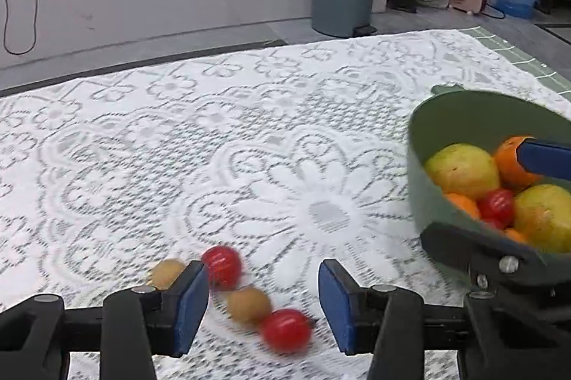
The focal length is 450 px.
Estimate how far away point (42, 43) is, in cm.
152.0
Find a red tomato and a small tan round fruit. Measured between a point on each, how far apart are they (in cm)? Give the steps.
Red tomato: pixel (285, 330), depth ≈ 24.8 cm
Small tan round fruit: pixel (248, 306), depth ≈ 26.3 cm
Difference in the image plane ≈ 2.4 cm
Depth difference = 26.3 − 24.8 = 1.5 cm
Straight-line distance = √(difference in the image plane² + depth difference²) = √(2.4² + 1.5²) = 2.8 cm
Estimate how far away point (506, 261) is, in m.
0.137
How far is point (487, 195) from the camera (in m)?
0.309
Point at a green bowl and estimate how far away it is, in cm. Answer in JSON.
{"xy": [457, 114], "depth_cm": 36.1}
